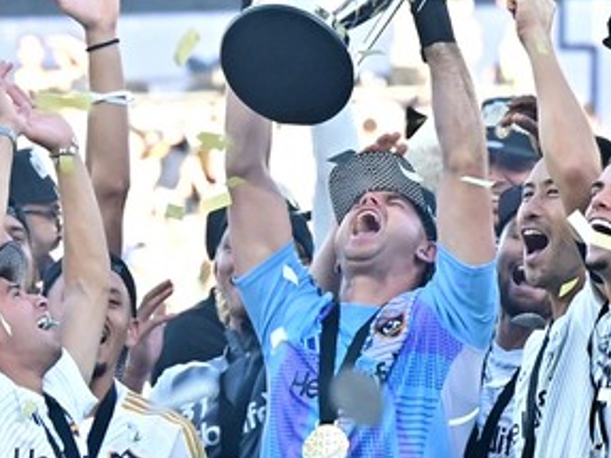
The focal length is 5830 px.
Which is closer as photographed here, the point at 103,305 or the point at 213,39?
the point at 103,305

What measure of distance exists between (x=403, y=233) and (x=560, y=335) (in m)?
1.21

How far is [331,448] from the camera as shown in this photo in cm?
1394

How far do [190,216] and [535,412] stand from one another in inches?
507

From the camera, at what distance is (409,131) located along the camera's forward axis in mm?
16246

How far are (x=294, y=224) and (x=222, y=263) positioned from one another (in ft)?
1.39

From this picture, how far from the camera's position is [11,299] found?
14725 mm

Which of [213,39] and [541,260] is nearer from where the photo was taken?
[541,260]

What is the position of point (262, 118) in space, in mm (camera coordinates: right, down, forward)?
(-106, -277, 14571)

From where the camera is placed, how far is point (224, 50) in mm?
13579

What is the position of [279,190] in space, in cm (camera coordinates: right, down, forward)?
(-7, -10, 1532)

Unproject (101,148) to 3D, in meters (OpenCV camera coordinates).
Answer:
(-0.57, -0.23, 16.40)

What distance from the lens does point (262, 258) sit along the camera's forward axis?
14.6 m

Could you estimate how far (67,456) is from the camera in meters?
14.3

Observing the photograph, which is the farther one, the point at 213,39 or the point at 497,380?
the point at 213,39

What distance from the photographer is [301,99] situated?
13.6 metres

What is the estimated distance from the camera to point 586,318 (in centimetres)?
1343

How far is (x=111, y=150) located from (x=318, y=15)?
9.62ft

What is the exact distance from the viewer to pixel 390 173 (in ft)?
48.8

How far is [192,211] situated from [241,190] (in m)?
11.8

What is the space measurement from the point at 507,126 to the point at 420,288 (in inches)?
77.2
